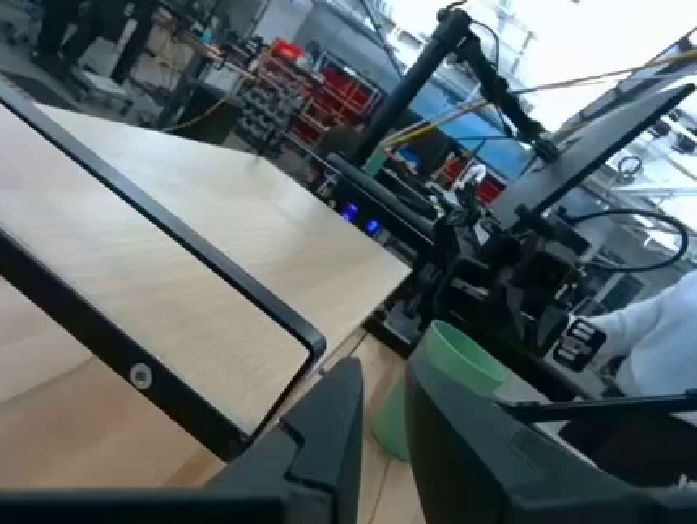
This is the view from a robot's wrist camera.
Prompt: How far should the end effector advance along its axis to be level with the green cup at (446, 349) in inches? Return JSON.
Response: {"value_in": 12.3}

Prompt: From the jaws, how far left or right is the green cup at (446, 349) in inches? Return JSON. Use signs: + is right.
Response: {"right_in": 3.3}

